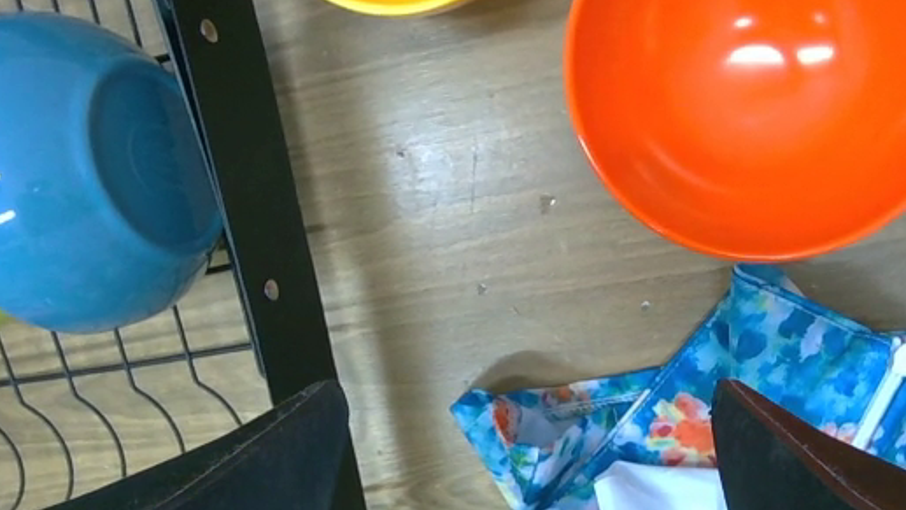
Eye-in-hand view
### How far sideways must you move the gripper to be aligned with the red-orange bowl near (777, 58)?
right: 8.1 cm

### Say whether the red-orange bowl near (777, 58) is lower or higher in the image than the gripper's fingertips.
higher

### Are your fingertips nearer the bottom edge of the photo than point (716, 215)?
yes

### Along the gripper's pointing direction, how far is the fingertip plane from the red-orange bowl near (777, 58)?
approx. 12.6 cm

